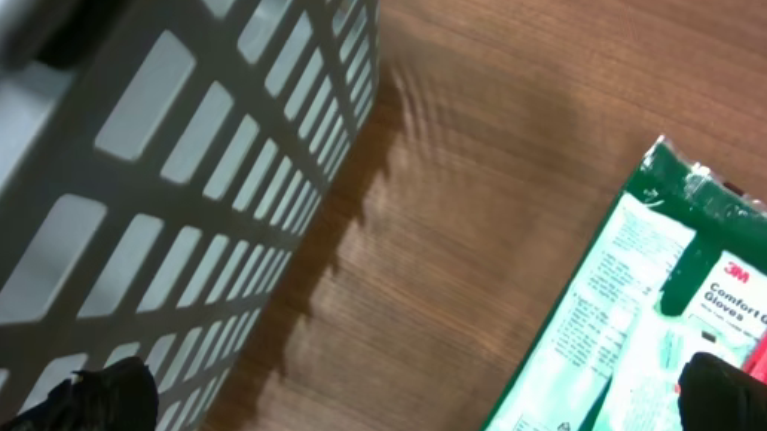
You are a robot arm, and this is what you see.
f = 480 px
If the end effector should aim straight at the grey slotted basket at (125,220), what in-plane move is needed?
Left 7.9 cm, up 1.5 cm.
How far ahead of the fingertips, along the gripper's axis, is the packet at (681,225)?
~21.4 cm.
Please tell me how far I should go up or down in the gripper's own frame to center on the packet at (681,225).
Down 7.5 cm.
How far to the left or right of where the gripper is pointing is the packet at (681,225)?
Right 16.8 cm.
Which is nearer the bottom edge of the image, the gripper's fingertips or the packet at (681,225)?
The gripper's fingertips.
